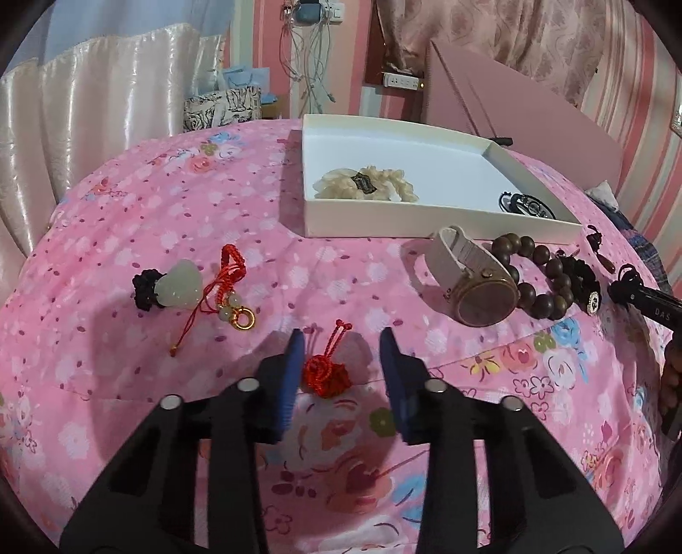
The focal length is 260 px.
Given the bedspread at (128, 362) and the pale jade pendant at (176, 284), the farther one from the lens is the pale jade pendant.
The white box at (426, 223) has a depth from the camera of twenty centimetres.
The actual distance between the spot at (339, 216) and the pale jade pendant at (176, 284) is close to twelve centimetres.
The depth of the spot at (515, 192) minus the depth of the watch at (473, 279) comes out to seventeen centimetres.
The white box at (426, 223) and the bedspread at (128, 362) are twenty-three centimetres apart.
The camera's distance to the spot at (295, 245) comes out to nineteen centimetres.
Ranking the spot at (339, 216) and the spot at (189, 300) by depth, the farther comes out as the spot at (339, 216).
